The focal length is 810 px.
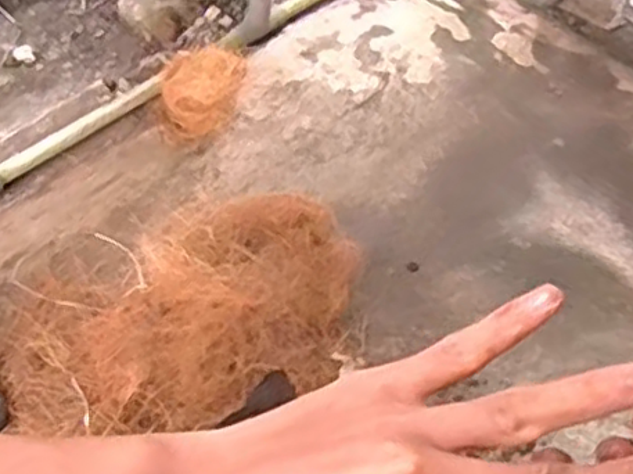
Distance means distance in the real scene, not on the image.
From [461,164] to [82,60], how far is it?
515 mm

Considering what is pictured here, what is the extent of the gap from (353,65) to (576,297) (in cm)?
42.5

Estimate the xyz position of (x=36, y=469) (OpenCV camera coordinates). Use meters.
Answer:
(-0.091, 0.076, 0.260)

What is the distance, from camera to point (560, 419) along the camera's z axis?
0.839 feet

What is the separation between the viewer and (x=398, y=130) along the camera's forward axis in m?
1.039

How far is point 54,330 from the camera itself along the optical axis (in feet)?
2.519

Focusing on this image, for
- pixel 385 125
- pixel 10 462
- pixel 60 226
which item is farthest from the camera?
pixel 385 125

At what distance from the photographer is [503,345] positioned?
27.3 cm

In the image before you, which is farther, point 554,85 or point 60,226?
point 554,85

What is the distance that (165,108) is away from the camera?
97.7 centimetres

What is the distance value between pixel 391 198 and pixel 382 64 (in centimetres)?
23.8

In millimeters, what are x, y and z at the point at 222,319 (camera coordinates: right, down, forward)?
(-84, 73, 717)

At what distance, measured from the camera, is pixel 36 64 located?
1.046 m

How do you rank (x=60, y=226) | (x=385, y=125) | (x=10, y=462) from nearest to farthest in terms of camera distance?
(x=10, y=462), (x=60, y=226), (x=385, y=125)

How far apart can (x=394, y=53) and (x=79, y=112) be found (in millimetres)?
439

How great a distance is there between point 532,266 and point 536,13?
19.12 inches

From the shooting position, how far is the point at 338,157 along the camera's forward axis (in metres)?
0.993

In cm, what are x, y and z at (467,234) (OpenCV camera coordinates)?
(17.1, -0.3, 94.8)

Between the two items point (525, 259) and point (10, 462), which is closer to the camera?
point (10, 462)

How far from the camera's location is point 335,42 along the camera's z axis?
3.748 ft

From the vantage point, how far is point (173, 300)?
28.98 inches

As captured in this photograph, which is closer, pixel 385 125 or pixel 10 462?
pixel 10 462

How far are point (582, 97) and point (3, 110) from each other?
2.456 feet
